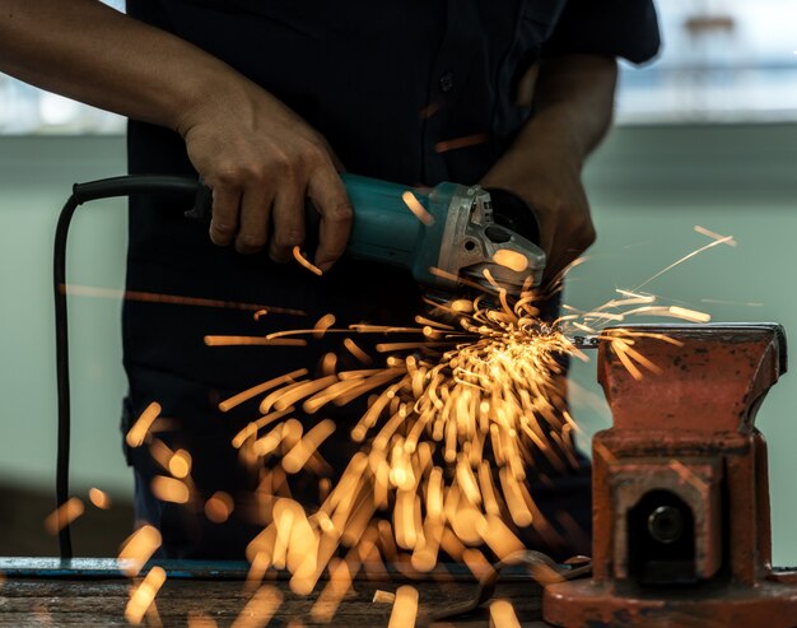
I'd like the distance from the camera to the black power cord. Answer in a sentence.
Looking through the camera, the black power cord is about 1.46 meters away.
